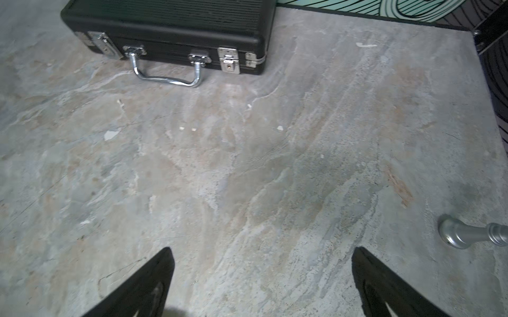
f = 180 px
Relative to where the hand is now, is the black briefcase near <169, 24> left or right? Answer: left
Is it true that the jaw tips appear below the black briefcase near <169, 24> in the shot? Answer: yes
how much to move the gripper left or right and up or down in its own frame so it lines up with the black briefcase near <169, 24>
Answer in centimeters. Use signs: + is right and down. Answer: -12.6, -13.1
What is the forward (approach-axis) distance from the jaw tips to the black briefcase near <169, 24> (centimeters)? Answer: 23.4
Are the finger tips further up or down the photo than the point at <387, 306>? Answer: up
